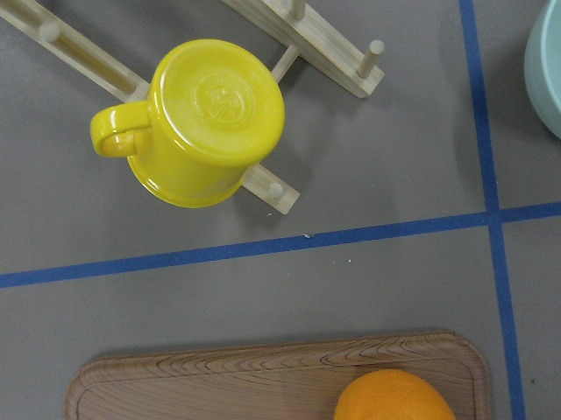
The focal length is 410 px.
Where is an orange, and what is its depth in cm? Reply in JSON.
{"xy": [387, 394], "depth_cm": 24.7}
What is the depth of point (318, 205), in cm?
29.8
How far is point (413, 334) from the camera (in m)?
0.294
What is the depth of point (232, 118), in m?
0.195
